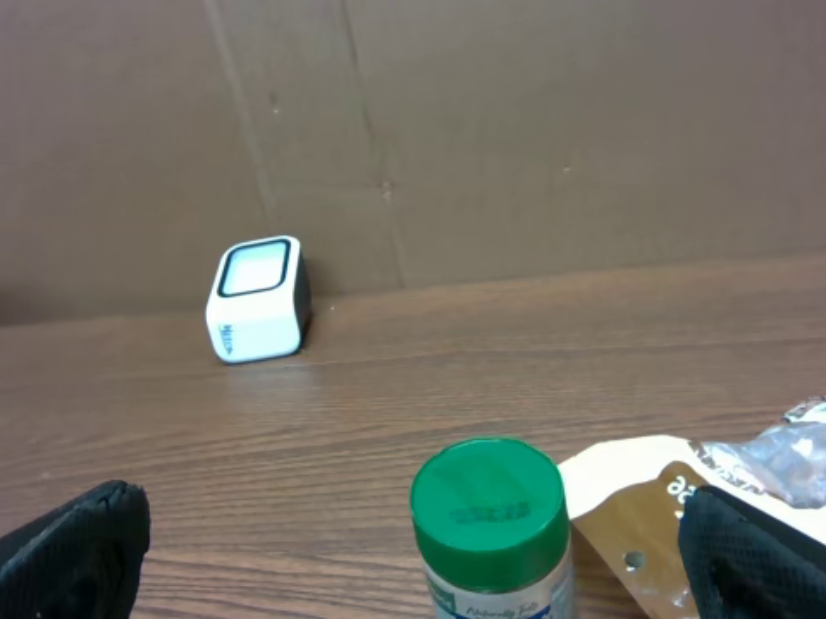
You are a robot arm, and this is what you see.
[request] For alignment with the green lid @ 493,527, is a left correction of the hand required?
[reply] No
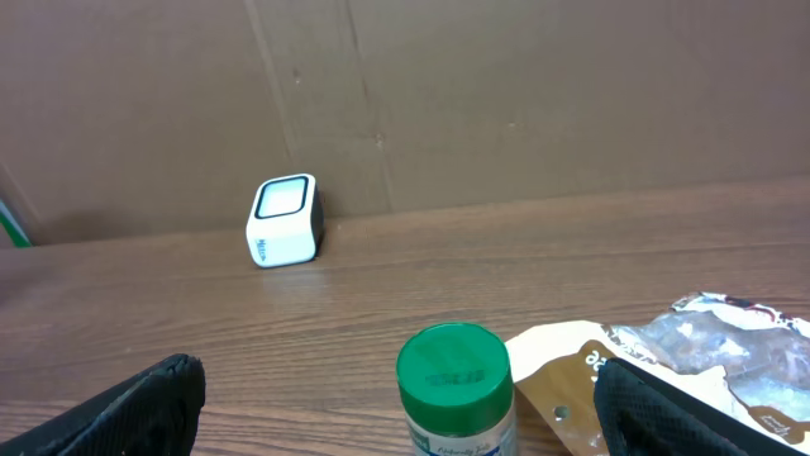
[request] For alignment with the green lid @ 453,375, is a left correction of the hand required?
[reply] No
